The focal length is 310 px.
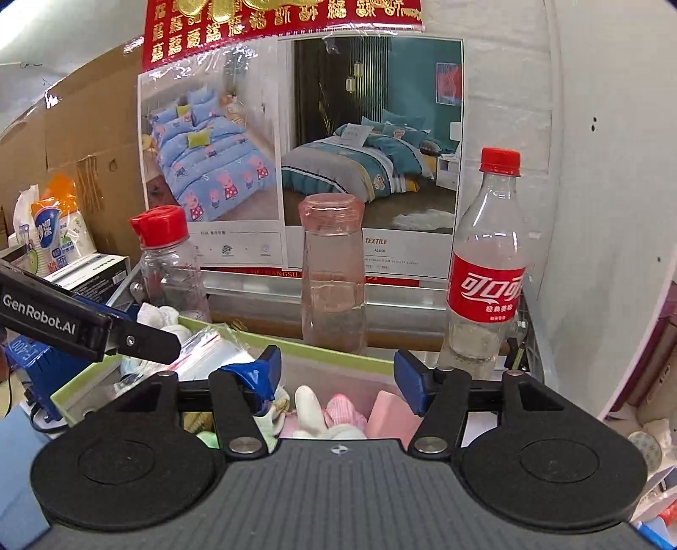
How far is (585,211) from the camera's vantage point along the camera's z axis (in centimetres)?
23.2

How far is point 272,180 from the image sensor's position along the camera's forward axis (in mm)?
340

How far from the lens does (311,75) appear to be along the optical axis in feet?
0.94

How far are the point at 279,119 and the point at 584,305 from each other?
0.37 meters

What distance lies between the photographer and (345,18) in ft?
0.84

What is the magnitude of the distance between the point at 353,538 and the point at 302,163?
1.116 feet

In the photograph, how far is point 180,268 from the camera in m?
0.29

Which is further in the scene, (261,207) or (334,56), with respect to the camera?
(261,207)

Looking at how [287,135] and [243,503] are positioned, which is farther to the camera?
[287,135]

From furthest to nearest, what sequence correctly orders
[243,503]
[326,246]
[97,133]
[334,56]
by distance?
[97,133] > [334,56] > [326,246] > [243,503]

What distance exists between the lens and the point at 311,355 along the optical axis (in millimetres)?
244

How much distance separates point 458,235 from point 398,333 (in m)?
0.13

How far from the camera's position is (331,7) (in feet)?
0.82

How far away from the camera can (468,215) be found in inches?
8.73

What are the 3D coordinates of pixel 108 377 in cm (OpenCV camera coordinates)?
(-21.0, 9.2, 21.9)

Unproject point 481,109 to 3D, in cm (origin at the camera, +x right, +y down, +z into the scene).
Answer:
(15.1, -17.8, 28.0)

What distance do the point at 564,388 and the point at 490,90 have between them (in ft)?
1.06

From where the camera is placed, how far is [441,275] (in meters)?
0.36

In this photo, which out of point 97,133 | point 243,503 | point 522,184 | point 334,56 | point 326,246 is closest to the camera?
point 243,503

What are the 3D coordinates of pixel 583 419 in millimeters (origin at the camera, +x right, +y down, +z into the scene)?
(57, 34, 52)

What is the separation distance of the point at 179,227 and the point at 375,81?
0.25 meters

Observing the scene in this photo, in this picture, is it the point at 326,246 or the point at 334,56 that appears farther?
the point at 334,56

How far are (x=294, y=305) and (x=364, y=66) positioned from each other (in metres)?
0.26
